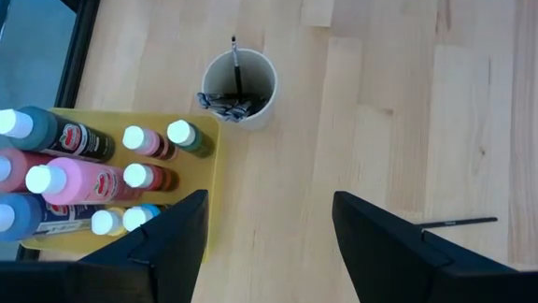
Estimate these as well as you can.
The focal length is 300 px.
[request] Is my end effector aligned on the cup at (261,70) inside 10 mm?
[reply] No
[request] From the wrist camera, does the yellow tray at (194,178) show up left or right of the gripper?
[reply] Left, that's it.
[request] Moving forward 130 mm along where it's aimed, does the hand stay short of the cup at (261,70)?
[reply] Yes
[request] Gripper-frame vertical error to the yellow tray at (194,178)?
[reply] Shift 129 mm down.
